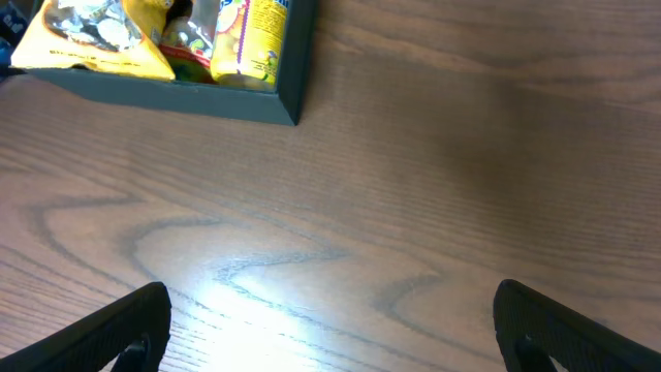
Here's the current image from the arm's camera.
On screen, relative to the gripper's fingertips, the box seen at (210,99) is higher.
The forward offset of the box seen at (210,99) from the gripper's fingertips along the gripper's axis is 0.19 m.
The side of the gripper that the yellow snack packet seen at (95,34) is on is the left.
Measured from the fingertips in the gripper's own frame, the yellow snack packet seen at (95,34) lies 0.17 m left, 0.07 m up and 0.19 m forward.
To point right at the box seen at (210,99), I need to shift 0.09 m left and 0.02 m up.
